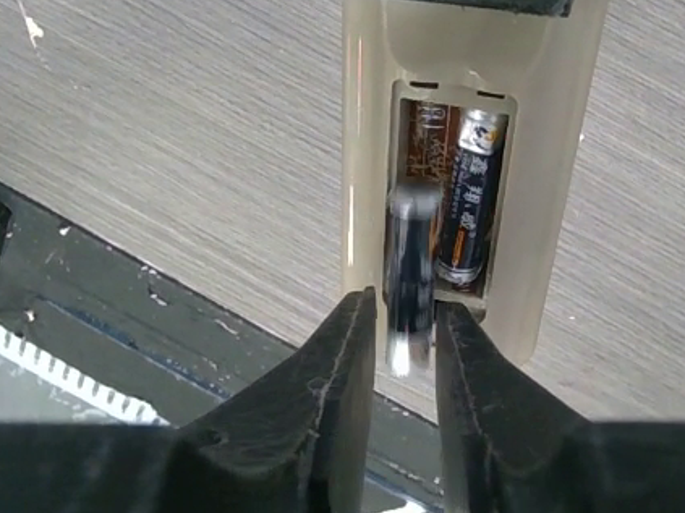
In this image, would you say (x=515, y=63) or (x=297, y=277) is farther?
(x=297, y=277)

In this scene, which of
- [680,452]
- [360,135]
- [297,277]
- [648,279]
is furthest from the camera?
[297,277]

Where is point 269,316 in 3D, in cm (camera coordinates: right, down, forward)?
(-4.1, 3.4, 41.2)

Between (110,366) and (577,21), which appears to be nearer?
(577,21)

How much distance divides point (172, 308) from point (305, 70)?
0.570 feet

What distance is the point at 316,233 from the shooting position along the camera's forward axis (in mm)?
376

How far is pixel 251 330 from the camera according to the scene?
42.1 centimetres

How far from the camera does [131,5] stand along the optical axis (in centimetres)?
34.6

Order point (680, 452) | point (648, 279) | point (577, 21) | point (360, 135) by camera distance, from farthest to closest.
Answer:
point (648, 279) > point (360, 135) > point (577, 21) > point (680, 452)

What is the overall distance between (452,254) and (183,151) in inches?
10.15

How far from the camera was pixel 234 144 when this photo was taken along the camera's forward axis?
1.200 feet

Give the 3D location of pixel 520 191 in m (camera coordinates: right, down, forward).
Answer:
(0.036, -0.013, 0.137)

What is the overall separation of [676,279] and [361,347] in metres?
0.265

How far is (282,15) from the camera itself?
1.067ft

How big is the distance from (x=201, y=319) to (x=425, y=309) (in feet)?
0.991

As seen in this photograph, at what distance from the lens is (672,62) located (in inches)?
11.09

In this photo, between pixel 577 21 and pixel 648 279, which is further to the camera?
pixel 648 279

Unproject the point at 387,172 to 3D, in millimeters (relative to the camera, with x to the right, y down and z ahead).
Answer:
(9, -17, 141)

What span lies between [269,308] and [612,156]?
207mm

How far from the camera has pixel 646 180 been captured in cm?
30.9

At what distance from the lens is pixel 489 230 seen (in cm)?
14.3

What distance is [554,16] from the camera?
0.107 m

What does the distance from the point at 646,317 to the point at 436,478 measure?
0.167 metres
